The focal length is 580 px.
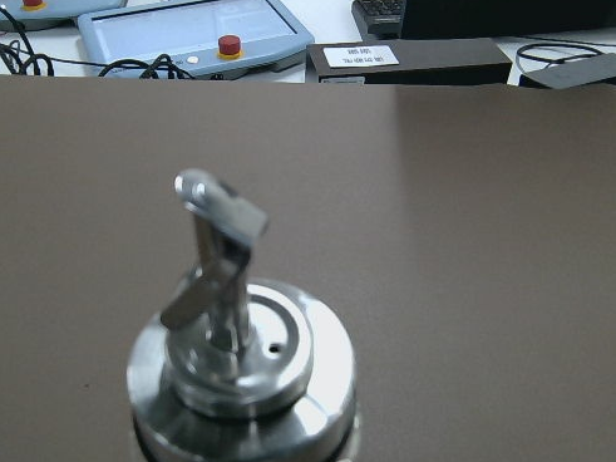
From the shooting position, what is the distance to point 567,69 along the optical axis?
699 mm

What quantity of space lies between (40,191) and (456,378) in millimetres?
320

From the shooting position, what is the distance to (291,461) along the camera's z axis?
0.547 feet

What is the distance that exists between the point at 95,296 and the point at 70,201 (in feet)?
0.33

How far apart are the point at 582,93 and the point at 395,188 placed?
0.785 feet

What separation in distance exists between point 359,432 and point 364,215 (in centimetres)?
17.0

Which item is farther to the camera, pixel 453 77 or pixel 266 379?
pixel 453 77

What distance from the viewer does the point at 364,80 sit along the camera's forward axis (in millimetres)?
662

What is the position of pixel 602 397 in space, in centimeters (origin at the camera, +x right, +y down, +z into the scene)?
(15.6, 8.8, 31.2)

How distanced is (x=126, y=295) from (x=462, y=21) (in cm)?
41.5

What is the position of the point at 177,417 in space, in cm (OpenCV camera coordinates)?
(-3.9, 5.5, 16.9)

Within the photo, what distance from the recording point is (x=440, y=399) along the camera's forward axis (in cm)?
30.7

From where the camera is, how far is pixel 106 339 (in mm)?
329

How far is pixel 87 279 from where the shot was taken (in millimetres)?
363

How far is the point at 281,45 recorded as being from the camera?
78.0cm

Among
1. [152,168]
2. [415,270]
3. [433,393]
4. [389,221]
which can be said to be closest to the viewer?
[433,393]

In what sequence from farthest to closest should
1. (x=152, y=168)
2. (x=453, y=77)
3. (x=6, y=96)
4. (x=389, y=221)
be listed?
(x=453, y=77)
(x=6, y=96)
(x=152, y=168)
(x=389, y=221)

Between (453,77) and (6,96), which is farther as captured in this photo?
(453,77)

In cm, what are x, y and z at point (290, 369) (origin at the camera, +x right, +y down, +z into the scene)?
(-0.5, 4.1, 17.0)

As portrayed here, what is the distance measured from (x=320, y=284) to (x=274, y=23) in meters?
0.58

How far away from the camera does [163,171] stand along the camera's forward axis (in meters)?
0.45

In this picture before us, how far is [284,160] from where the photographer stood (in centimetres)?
46.5

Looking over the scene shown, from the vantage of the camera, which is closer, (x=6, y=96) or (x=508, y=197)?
(x=508, y=197)
